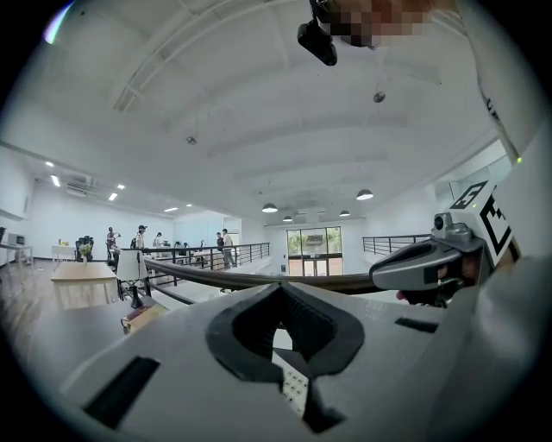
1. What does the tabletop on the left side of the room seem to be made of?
Light-coloured wood
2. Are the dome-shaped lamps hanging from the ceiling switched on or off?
The hanging lamps appear to be switched on.
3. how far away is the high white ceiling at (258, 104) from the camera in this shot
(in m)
approximately 2.10 metres
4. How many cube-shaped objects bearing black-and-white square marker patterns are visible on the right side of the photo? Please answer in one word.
One
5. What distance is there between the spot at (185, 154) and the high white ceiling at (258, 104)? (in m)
approximately 2.22 metres
